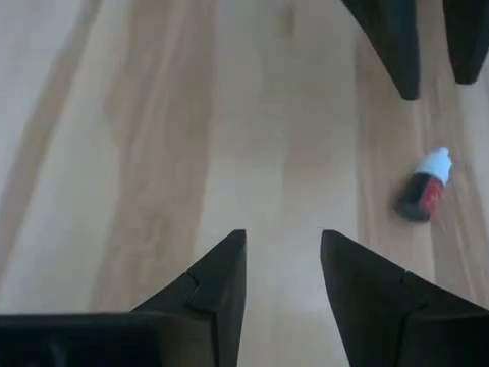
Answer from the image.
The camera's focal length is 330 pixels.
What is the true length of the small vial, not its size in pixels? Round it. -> 5 cm
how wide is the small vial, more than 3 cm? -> No
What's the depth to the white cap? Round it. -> 19 cm
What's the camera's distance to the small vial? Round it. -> 18 cm
